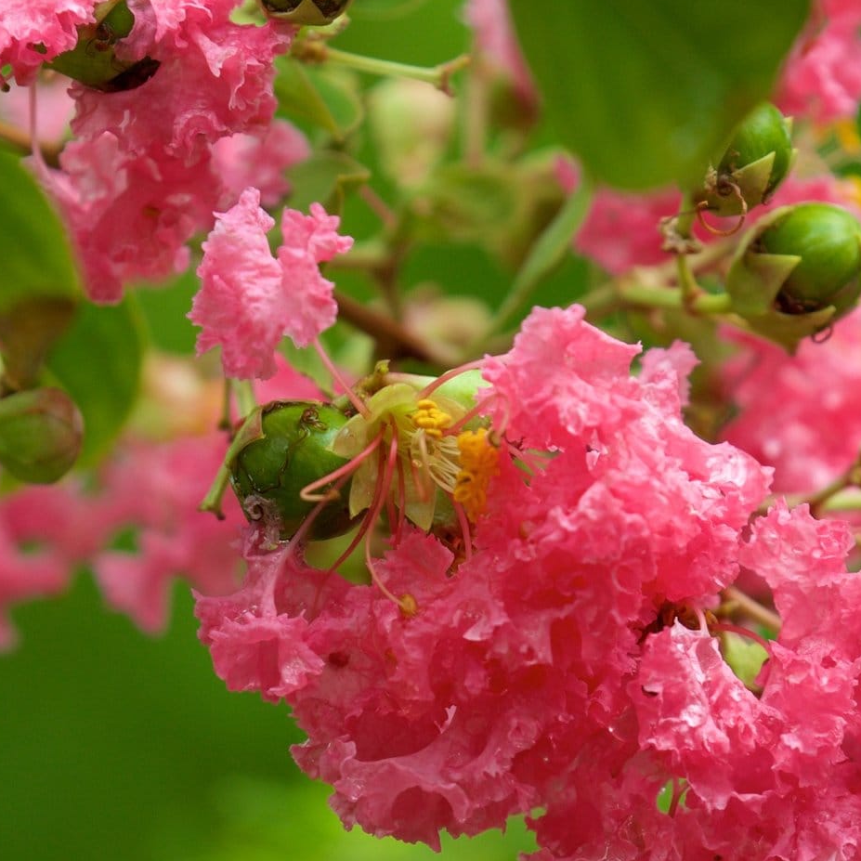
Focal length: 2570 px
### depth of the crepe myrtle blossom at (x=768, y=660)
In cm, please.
18.6

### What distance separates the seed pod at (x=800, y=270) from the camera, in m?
0.195

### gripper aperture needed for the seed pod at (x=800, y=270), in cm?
0.9

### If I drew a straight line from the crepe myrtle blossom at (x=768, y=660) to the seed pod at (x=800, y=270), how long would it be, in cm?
3.1

